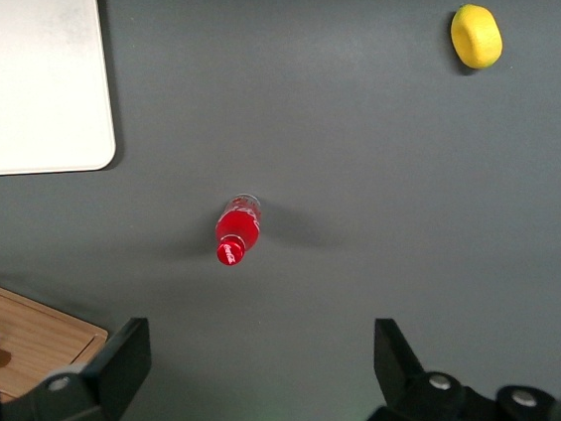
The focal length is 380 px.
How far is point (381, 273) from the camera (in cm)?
59.7
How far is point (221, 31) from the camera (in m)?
0.526
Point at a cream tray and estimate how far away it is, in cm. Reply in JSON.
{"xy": [29, 70], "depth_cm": 53.1}
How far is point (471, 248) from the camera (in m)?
0.594
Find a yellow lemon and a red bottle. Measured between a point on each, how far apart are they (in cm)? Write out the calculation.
Yellow lemon: at (476, 37), depth ≈ 48.7 cm
Red bottle: at (235, 229), depth ≈ 41.9 cm
Difference in the image plane ≈ 38.4 cm
Depth difference = 48.7 − 41.9 = 6.8 cm
Total distance = √(difference in the image plane² + depth difference²) = √(38.4² + 6.8²) = 39.0 cm
